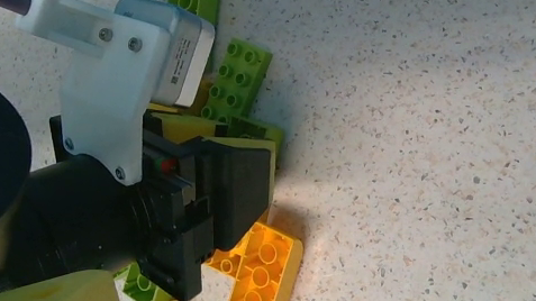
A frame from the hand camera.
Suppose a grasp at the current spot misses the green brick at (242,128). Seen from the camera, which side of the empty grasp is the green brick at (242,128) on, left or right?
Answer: Left.
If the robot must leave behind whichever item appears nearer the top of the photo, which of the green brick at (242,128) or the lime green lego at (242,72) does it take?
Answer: The green brick.
